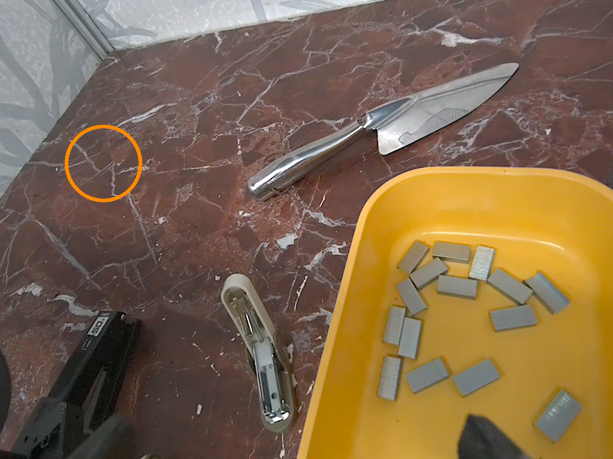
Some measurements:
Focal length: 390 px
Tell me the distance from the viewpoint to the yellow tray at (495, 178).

10.9 inches

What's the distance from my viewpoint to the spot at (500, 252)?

12.1 inches

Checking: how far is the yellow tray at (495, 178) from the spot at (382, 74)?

9.3 inches

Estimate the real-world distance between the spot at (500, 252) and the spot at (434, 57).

9.6 inches

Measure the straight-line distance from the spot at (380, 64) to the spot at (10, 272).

21.4 inches

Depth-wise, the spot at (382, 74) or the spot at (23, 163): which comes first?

the spot at (382, 74)

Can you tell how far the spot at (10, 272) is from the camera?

20.0 inches

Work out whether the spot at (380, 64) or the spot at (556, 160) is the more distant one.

the spot at (380, 64)

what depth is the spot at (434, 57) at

17.5 inches

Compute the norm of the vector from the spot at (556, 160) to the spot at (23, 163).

32.7 inches

